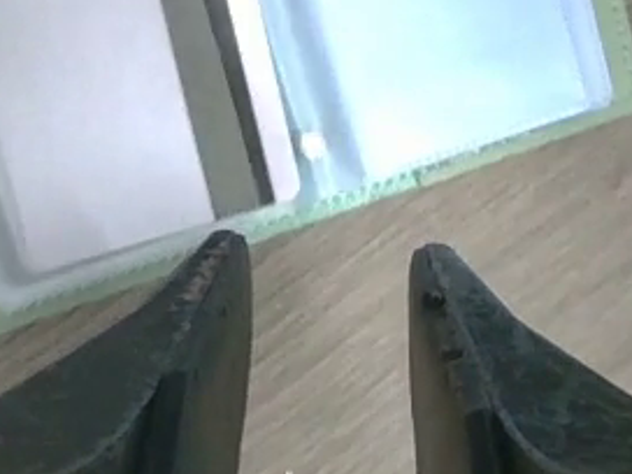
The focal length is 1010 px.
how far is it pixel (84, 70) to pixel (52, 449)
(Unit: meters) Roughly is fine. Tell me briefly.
Approximately 0.14 meters.

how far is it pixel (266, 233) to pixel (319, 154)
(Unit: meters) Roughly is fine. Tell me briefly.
Approximately 0.02 meters.

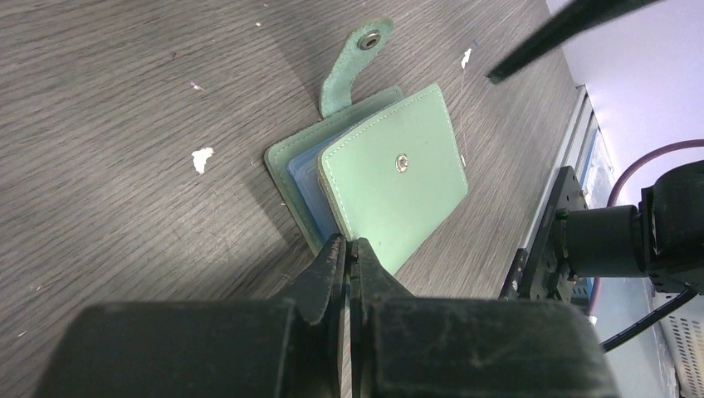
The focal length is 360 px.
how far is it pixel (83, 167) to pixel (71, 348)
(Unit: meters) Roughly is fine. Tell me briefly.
Approximately 0.09 meters.

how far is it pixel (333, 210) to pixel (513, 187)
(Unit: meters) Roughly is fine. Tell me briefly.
Approximately 0.22 meters.

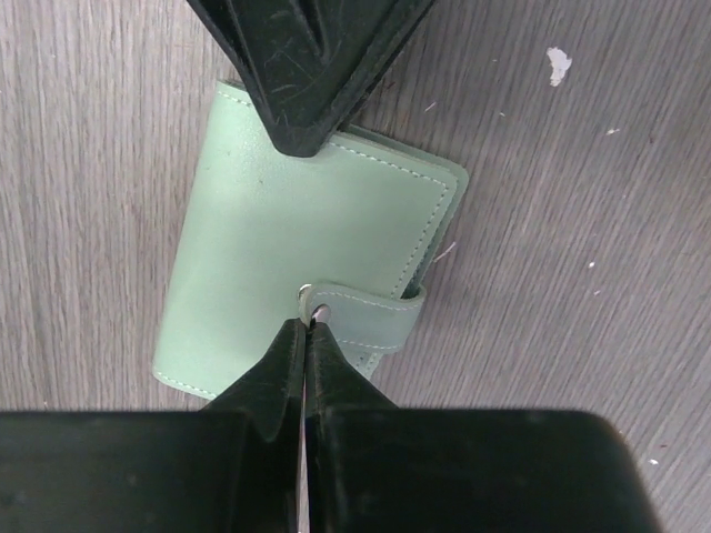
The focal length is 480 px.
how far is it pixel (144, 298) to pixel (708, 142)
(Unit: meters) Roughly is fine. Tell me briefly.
Approximately 0.19 meters.

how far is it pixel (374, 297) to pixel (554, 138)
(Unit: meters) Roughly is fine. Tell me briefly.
Approximately 0.07 meters.

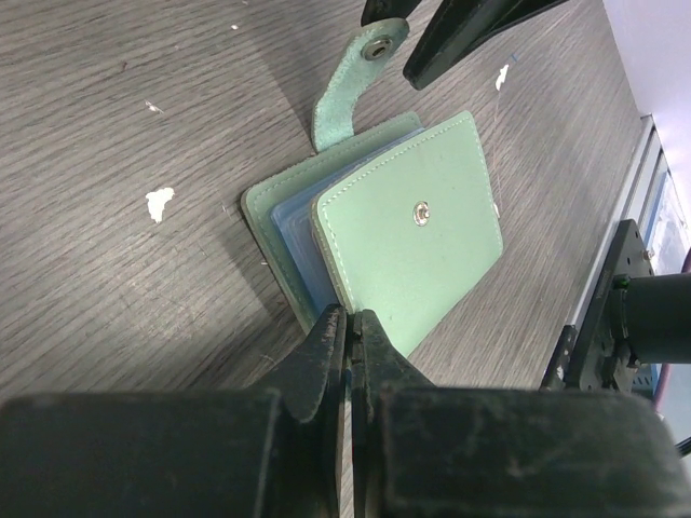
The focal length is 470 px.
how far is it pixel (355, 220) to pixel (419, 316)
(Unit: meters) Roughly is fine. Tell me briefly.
Approximately 0.05 meters.

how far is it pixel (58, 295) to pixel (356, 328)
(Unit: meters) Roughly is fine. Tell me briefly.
Approximately 0.07 meters.

